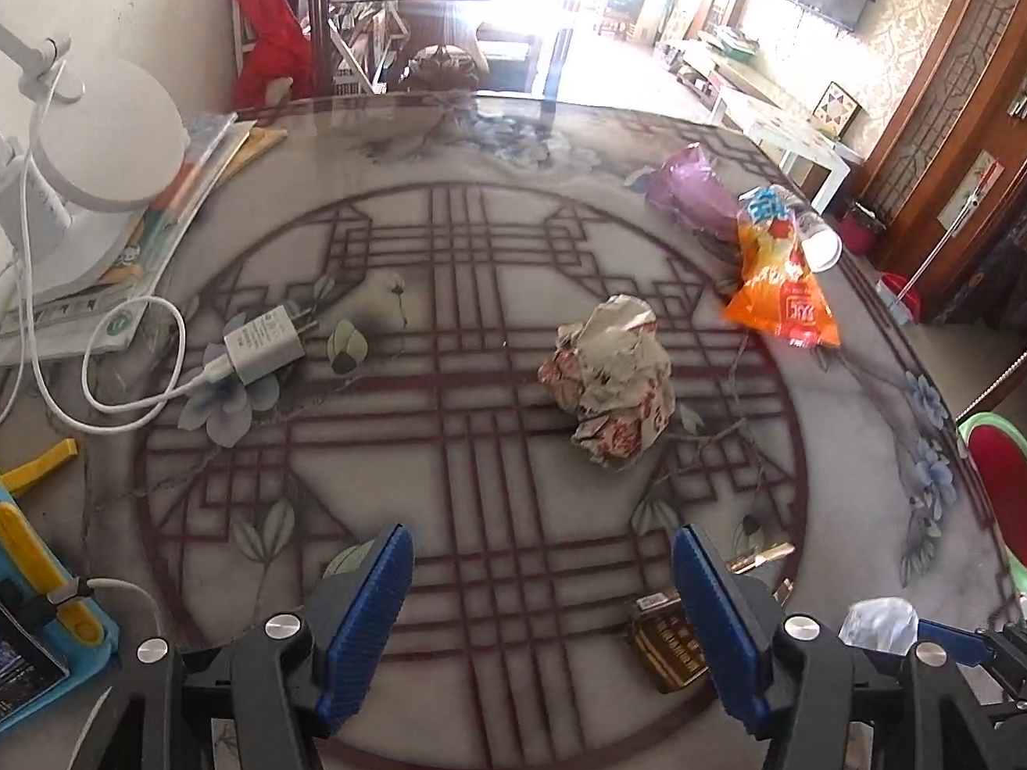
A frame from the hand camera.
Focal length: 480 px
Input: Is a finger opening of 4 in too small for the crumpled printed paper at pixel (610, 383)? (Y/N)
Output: N
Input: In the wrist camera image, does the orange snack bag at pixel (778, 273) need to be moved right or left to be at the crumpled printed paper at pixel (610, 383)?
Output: left
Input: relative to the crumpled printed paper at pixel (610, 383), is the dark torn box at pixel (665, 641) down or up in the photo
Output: down
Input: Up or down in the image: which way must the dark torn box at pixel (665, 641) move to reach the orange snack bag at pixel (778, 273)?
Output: up
